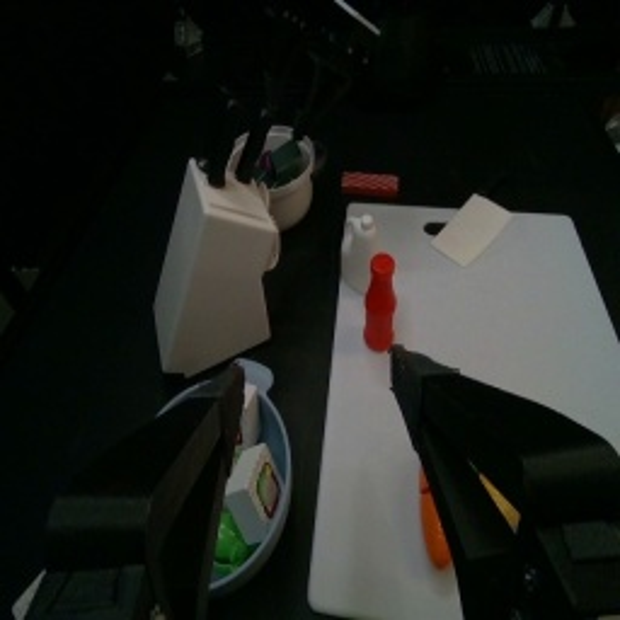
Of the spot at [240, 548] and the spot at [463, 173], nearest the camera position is the spot at [240, 548].
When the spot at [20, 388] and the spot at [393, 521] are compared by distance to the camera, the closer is the spot at [393, 521].
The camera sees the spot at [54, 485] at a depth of 32.7 centimeters.
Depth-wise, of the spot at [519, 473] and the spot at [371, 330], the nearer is the spot at [519, 473].
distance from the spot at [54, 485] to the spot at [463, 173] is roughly 53.1 centimeters
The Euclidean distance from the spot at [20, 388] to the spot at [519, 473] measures 46.1 centimeters.
